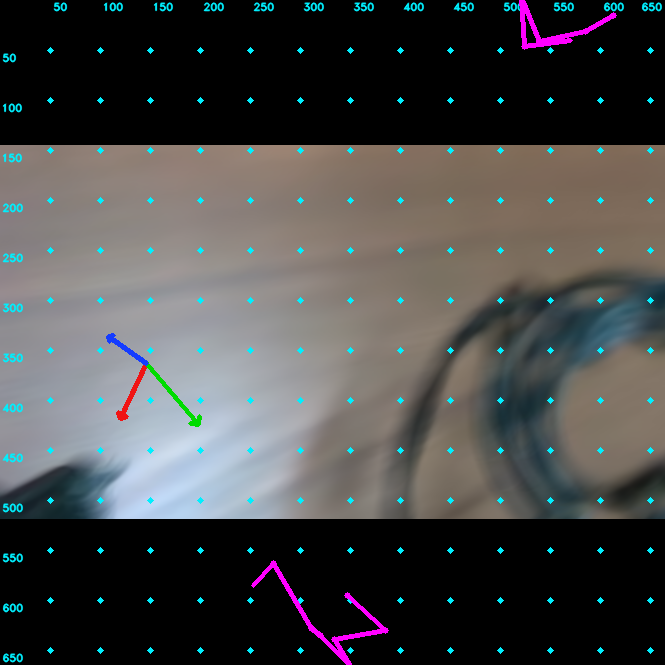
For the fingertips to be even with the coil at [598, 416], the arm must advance 0.31 metres.
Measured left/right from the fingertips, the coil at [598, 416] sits 0.14 metres right.
